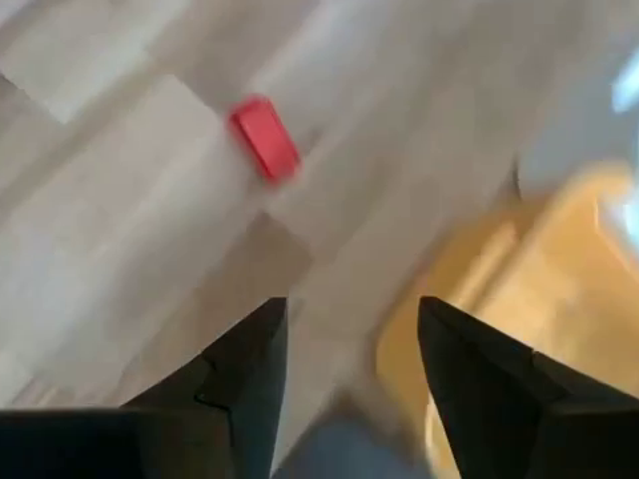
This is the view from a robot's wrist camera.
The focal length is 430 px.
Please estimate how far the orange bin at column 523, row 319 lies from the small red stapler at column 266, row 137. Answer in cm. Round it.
19 cm.

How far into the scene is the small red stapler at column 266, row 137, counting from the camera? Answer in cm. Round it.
19 cm.

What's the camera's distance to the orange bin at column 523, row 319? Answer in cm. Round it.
26 cm.

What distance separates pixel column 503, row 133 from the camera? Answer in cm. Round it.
26 cm.

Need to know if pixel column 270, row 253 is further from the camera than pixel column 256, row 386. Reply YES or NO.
YES.

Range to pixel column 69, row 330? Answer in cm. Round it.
19 cm.

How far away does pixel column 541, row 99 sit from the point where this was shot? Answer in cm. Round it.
26 cm.

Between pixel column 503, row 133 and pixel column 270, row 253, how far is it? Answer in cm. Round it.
16 cm.

